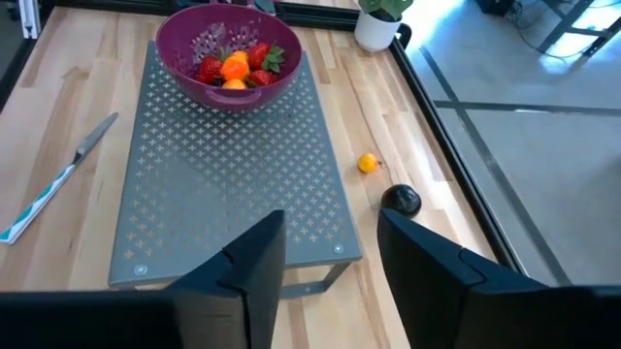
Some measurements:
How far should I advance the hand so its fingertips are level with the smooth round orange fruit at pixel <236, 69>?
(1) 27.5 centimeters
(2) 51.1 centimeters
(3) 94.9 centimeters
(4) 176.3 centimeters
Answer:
(1) 27.5 centimeters
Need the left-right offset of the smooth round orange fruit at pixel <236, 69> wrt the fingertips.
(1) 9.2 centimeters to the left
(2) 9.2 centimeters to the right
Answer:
(1) 9.2 centimeters to the left
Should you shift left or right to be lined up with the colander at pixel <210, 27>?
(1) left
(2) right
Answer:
(1) left
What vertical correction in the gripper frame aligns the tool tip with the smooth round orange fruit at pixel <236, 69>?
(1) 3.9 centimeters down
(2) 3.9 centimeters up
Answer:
(2) 3.9 centimeters up
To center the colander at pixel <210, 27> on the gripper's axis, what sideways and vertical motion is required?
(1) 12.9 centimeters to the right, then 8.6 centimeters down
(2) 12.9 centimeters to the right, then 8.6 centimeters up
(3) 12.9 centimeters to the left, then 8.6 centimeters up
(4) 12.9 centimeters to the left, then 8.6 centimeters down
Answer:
(3) 12.9 centimeters to the left, then 8.6 centimeters up
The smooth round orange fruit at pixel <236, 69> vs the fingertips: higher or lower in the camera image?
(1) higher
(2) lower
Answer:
(1) higher
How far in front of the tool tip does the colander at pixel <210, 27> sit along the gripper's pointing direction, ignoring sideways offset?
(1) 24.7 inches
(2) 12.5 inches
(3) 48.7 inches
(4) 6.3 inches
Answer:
(2) 12.5 inches
